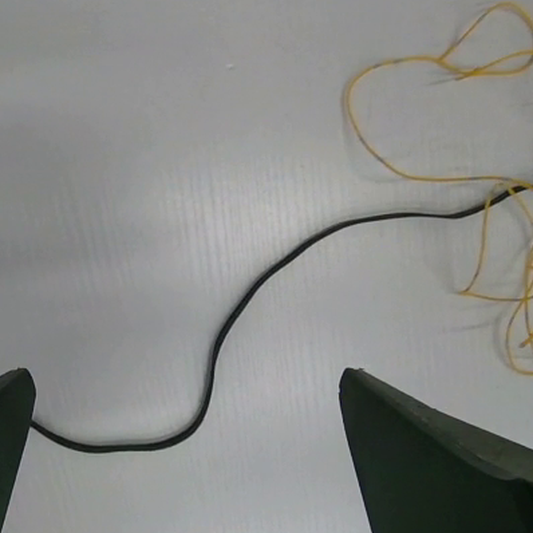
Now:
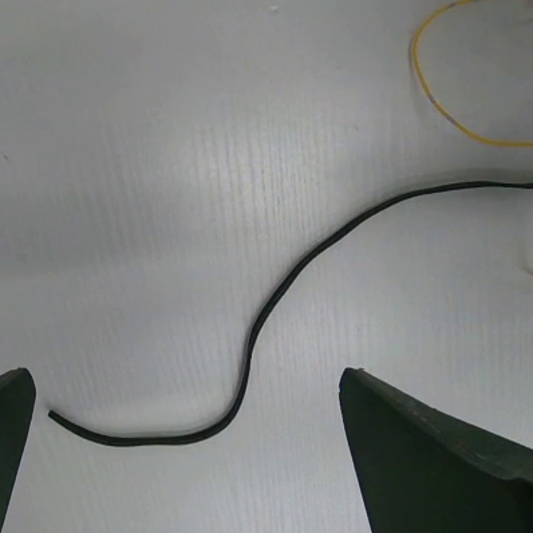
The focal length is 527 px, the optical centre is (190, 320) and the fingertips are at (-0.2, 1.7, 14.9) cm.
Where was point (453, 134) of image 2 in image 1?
[381, 173]
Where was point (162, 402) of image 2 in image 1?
[134, 411]
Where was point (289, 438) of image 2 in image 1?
[251, 444]
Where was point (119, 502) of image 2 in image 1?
[95, 509]
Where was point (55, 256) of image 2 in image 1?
[38, 276]
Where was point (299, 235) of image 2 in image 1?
[255, 258]
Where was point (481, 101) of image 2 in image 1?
[404, 144]
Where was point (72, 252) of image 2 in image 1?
[54, 273]
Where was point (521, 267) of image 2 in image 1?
[449, 287]
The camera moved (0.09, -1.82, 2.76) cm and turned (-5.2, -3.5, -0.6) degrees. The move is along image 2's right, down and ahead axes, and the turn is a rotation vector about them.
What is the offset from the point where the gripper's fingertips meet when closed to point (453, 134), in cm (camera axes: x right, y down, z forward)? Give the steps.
In image 1: (381, 173)
Lens distortion: small, but the shift is too small to rely on once the turn is undone
Depth ≈ 24.2 cm
Right of the camera = (x - centre x) × depth / focal length = (453 - 190) × 24.2 / 527 = 12.1 cm
Down from the camera = (y - centre y) × depth / focal length = (134 - 320) × 24.2 / 527 = -8.5 cm
From the fingertips = (right, down, depth) - fingertips = (12.1, -8.5, 24.2) - (-0.2, 1.7, 14.9) = (12.3, -10.2, 9.3) cm
Between the fingers? no
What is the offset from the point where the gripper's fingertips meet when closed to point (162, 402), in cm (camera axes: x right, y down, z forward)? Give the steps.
In image 1: (134, 411)
Lens distortion: small
Corrected for the turn = (134, 411) rotated by (5.2, 3.5, 0.6) degrees = (166, 362)
Parallax in y = 362 - 402 = -40 px
Pixels from centre = 362 - 320 = 42 px
Depth = (focal length × move down - pixels from centre × move ahead) / parallax = (527 × (-1.82) - 42 × 2.76) / (-40) = (-959.14 - 115.92) / (-40) = -1075.06 / (-40) = 26.9 cm
Right of the camera = (x - centre x) × depth / focal length = (162 - 190) × 26.9 / 527 = -1.4 cm
Down from the camera = (y - centre y) × depth / focal length = (402 - 320) × 26.9 / 527 = 4.2 cm
From the fingertips = (right, down, depth) - fingertips = (-1.4, 4.2, 26.9) - (-0.2, 1.7, 14.9) = (-1.2, 2.5, 12.0) cm
Between the fingers? no
